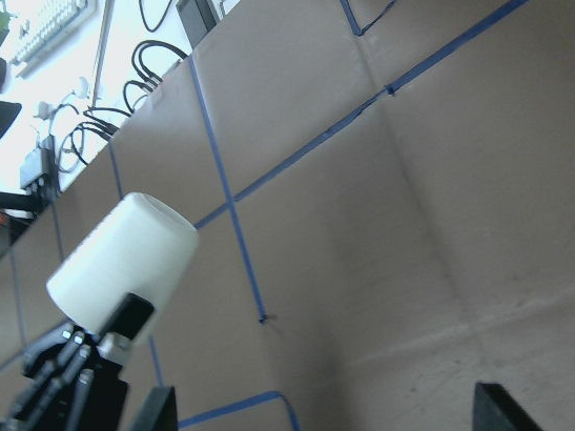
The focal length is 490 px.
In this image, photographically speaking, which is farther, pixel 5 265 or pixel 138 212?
pixel 5 265

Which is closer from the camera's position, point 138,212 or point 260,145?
point 138,212

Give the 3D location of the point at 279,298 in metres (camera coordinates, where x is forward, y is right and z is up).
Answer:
(0.567, -0.010, -0.096)

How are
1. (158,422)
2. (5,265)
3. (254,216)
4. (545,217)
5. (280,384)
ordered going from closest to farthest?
(158,422) < (545,217) < (280,384) < (254,216) < (5,265)

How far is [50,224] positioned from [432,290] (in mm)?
814

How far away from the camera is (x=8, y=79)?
4.564ft

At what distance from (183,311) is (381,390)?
1.049 feet

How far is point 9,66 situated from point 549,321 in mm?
1477

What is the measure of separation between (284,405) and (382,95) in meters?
0.357

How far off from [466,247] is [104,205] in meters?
0.632

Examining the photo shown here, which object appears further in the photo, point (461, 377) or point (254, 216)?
point (254, 216)

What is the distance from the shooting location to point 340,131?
0.523 m

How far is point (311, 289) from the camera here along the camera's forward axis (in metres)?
0.536

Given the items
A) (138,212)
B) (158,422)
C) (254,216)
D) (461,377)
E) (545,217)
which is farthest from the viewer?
(254,216)

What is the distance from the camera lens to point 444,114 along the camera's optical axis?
0.447 meters

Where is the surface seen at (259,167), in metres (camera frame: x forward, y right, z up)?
(0.601, -0.035, 0.059)

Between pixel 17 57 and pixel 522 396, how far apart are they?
140.2 centimetres

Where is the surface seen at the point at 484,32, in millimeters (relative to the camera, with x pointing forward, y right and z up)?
(428, 172, 160)

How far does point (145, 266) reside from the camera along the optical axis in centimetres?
31.8

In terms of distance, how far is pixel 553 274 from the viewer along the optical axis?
1.249 feet

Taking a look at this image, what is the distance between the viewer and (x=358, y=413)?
1.604 ft

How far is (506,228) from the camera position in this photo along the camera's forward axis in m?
0.406

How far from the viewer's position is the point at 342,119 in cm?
52.2
